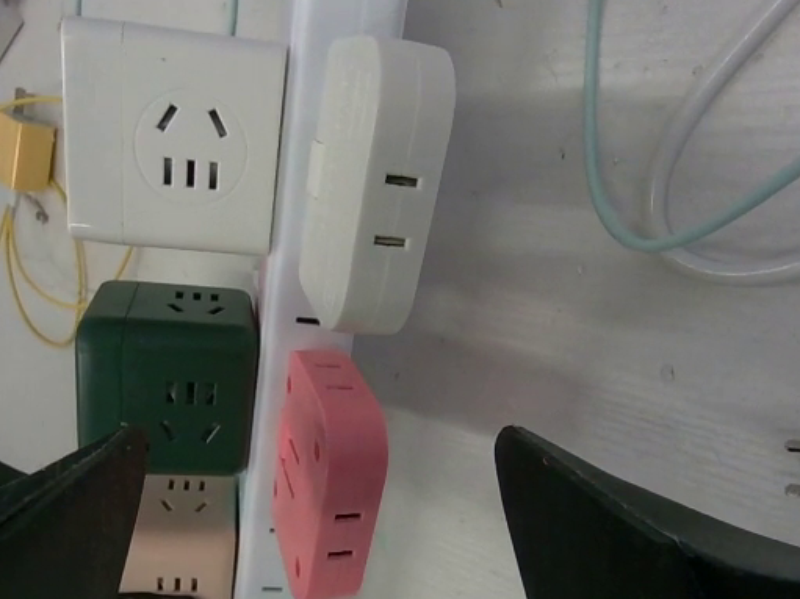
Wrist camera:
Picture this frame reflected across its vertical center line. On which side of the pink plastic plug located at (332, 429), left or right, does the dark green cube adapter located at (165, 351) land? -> Right.
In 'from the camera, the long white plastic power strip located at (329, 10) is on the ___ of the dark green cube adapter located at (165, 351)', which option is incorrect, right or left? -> Left.
